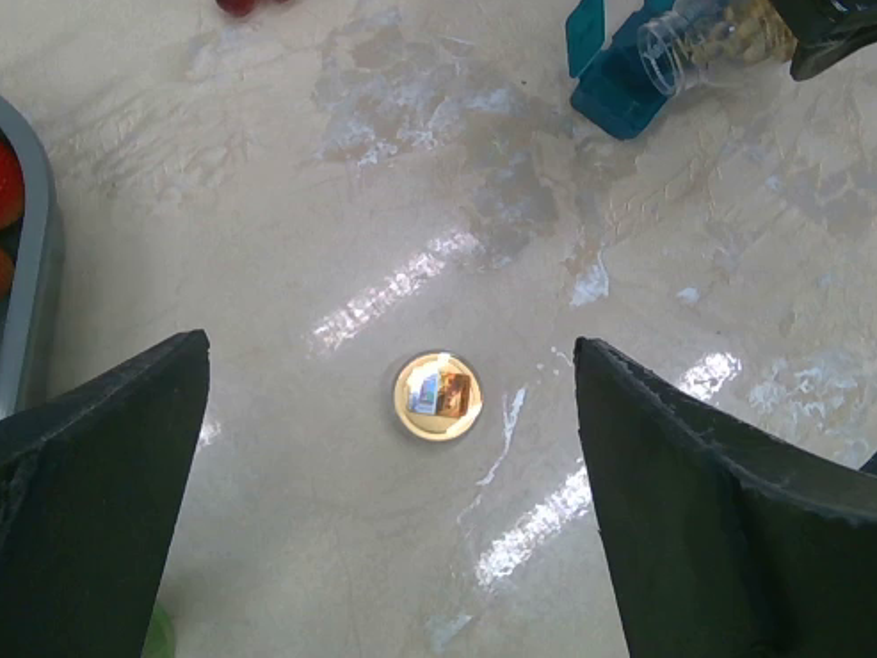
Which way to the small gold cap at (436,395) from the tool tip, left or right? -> Right
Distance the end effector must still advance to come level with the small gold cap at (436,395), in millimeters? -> 64 mm
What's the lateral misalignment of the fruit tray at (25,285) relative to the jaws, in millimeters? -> Left: 132 mm
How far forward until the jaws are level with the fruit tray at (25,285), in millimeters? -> 68 mm
